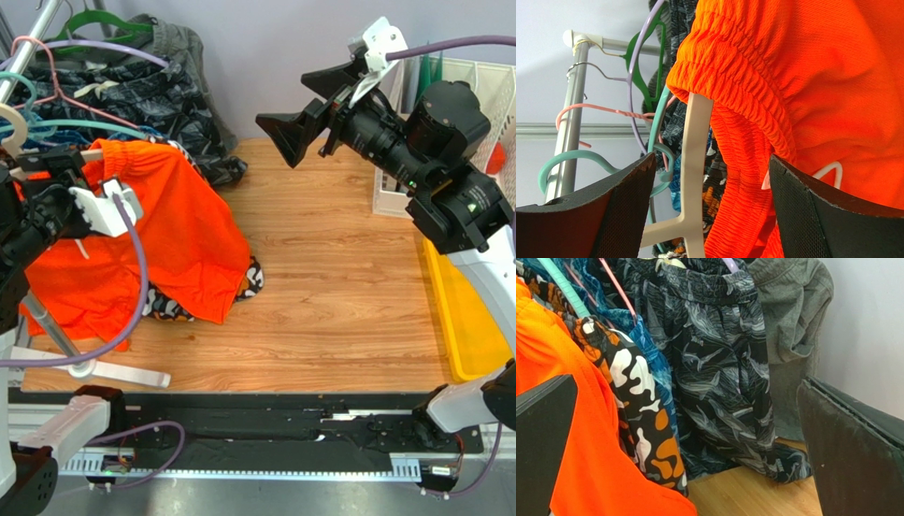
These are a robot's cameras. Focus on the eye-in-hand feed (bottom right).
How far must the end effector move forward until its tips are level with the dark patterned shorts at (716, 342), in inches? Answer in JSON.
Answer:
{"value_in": 9.8}
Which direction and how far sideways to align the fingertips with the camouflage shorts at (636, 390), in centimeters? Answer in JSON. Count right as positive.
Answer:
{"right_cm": -4.5}
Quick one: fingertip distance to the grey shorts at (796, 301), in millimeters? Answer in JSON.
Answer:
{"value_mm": 445}
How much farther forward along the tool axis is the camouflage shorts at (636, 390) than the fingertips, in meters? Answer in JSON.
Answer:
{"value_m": 0.113}
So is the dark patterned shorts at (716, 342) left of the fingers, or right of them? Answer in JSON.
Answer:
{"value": "right"}
